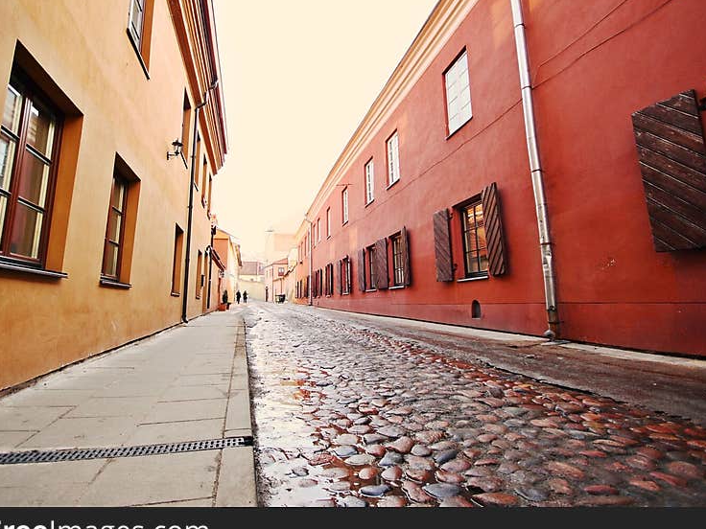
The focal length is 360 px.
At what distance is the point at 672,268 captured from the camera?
402 cm

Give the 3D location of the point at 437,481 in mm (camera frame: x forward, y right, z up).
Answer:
(1381, 306, -801)

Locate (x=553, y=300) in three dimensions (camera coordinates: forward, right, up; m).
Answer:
(5.34, 2.78, -0.50)

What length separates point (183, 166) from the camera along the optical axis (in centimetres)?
833

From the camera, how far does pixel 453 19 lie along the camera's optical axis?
793cm

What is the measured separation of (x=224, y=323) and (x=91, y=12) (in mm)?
6947

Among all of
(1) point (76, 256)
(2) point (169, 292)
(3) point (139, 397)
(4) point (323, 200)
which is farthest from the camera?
(4) point (323, 200)

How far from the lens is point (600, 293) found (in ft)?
15.7

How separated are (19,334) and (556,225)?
609cm

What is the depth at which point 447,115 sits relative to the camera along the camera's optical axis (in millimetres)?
8365

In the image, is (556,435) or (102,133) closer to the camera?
(556,435)

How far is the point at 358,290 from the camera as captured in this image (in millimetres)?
14252

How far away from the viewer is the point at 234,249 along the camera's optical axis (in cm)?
3241

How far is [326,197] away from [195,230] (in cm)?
1090

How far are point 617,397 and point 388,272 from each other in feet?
28.4

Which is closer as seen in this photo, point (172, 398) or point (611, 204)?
point (172, 398)

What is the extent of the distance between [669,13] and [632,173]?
5.41 ft

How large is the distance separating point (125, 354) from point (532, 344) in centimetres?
509

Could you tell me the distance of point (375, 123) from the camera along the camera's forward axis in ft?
41.2

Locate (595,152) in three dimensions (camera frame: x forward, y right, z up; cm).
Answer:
(481, 303, 142)

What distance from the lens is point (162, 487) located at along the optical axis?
1219 mm

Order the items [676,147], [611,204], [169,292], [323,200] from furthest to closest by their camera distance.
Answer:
[323,200], [169,292], [611,204], [676,147]
